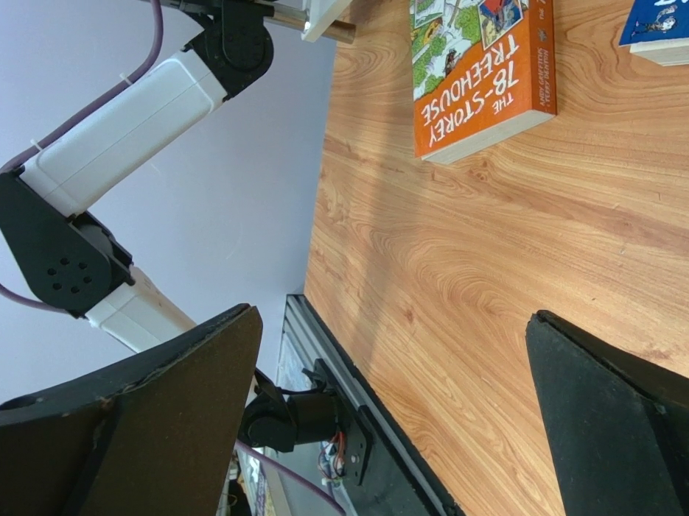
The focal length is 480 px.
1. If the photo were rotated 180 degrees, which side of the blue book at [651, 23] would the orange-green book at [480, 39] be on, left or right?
right
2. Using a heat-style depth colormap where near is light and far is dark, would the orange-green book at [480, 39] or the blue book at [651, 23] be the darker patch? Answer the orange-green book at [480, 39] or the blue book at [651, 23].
the orange-green book
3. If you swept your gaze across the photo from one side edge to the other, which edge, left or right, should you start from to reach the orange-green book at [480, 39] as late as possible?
left
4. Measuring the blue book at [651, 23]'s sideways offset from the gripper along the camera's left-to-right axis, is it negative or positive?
positive
